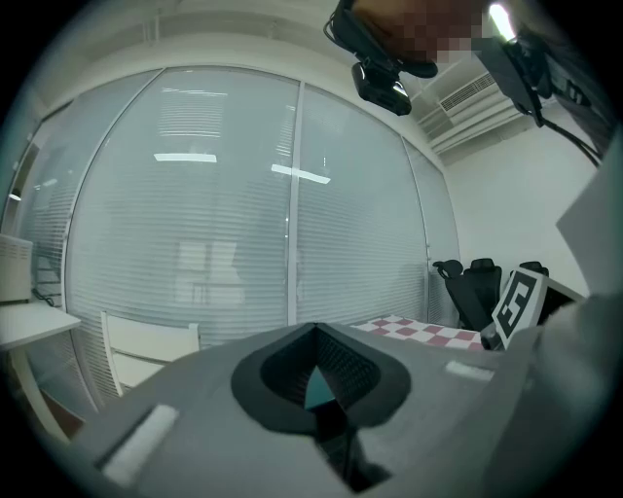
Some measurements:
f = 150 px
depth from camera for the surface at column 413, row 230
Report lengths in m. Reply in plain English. I'd estimate 0.902 m.
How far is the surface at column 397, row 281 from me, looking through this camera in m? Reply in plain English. Roughly 0.772 m from the viewpoint.
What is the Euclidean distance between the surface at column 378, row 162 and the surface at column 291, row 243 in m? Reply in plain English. About 0.810 m apart.
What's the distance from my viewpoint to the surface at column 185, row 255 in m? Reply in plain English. Roughly 0.387 m from the viewpoint.
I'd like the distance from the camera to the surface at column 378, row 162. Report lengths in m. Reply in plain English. Approximately 0.843 m.
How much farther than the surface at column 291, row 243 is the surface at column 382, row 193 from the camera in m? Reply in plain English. That's about 0.266 m.
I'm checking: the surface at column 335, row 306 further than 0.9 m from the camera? No
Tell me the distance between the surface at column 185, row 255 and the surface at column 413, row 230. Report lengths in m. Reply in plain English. About 1.232 m.
